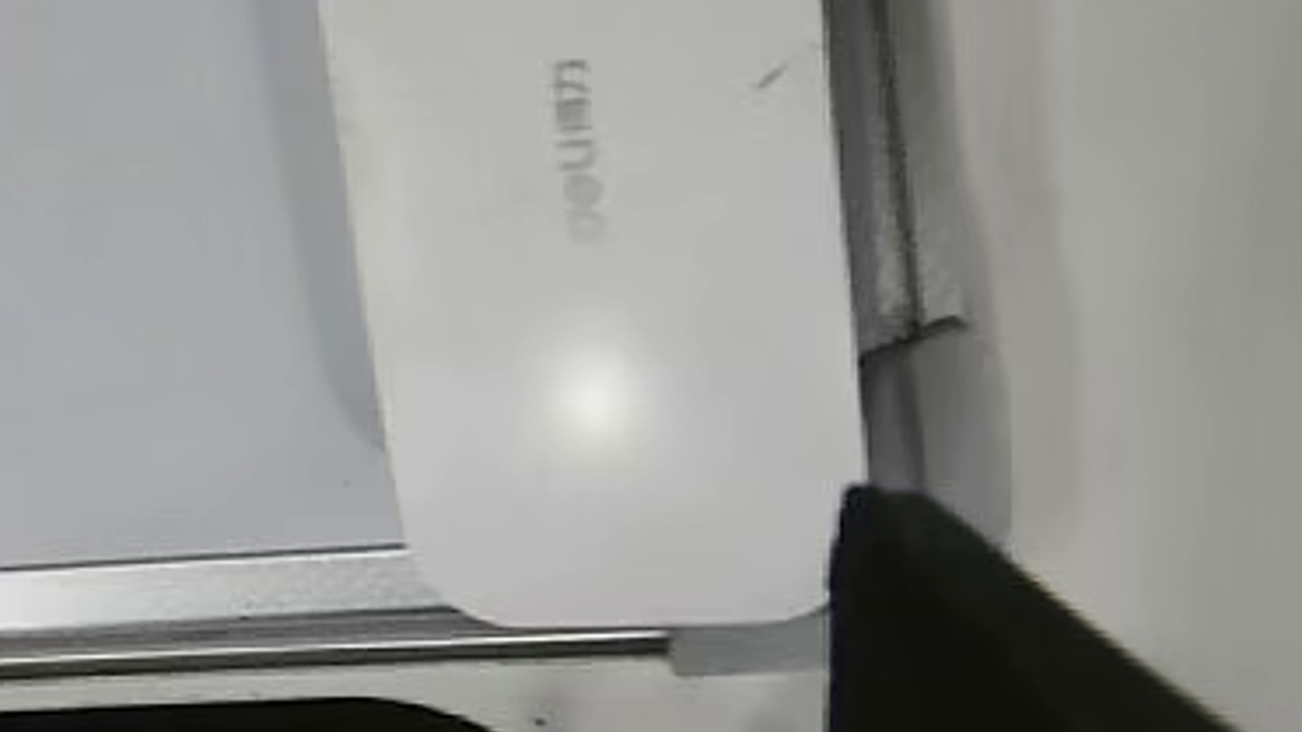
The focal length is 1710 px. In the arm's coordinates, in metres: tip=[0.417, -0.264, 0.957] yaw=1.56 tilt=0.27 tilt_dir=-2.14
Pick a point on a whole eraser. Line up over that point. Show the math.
Whole eraser: at (572, 103)
Going straight down, the gripper lands at: (557, 233)
Error right in the picture ≈ 0.002 m
Error up in the picture ≈ 0.016 m
Picture right, in the arm's axes = (cos(yaw), sin(yaw)) = (cos(1.56), sin(1.56)) = (0.011, 1.000)
Picture up, in the arm's axes = (-sin(yaw), cos(yaw)) = (-1.000, 0.011)
Move = error right * picture right + error up * picture up = 0.002 * (0.011, 1.000) + 0.016 * (-1.000, 0.011) = (-0.016, 0.002) m
New position = tip + move = (0.417, -0.264) + (-0.016, 0.002) = (0.401, -0.262) m
Distance to move = sqrt((-0.016)^2 + 0.002^2) = 0.016 m
Lined up to begin with (within 0.02 m)? 0.016 < 0.02, so yes
